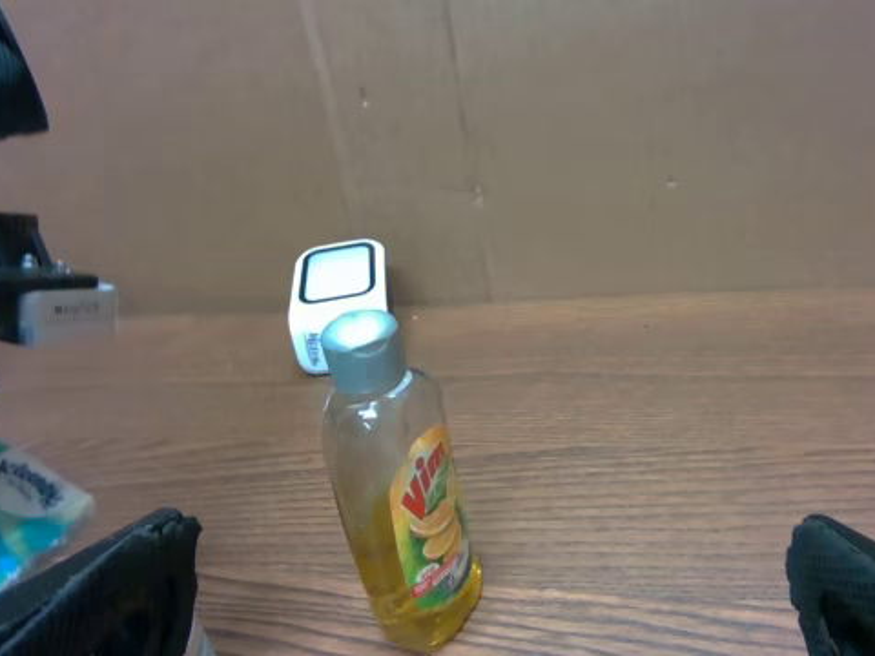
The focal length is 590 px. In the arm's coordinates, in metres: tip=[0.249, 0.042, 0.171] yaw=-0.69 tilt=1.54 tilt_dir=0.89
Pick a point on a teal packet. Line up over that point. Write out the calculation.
Teal packet: pixel (35, 509)
Going straight down, the gripper lands: below the picture
Error right in the picture ~ -0.185 m
Error up in the picture ~ 0.092 m
Picture right, in the arm's axes = (cos(yaw), sin(yaw)) = (cos(-0.69), sin(-0.69)) = (0.771, -0.637)
Picture up, in the arm's axes = (-sin(yaw), cos(yaw)) = (0.637, 0.771)
Move = error right * picture right + error up * picture up = -0.185 * (0.771, -0.637) + 0.092 * (0.637, 0.771) = (-0.084, 0.189) m
New position = tip + move = (0.249, 0.042) + (-0.084, 0.189) = (0.165, 0.231) m
Distance to move = sqrt((-0.084)**2 + 0.189**2) = 0.207 m
Lined up already (within 0.02 m)? 0.207 >= 0.02, so no
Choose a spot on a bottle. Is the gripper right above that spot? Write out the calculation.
Bottle: pixel (385, 429)
Going straight down, the gripper lands: below the picture
Error right in the picture ~ -0.059 m
Error up in the picture ~ 0.126 m
Picture right, in the arm's axes = (cos(yaw), sin(yaw)) = (cos(-0.69), sin(-0.69)) = (0.771, -0.637)
Picture up, in the arm's axes = (-sin(yaw), cos(yaw)) = (0.637, 0.771)
Move = error right * picture right + error up * picture up = -0.059 * (0.771, -0.637) + 0.126 * (0.637, 0.771) = (0.035, 0.135) m
New position = tip + move = (0.249, 0.042) + (0.035, 0.135) = (0.284, 0.177) m
Distance to move = sqrt(0.035**2 + 0.135**2) = 0.139 m
Lined up (within 0.02 m)? 0.139 >= 0.02, so no
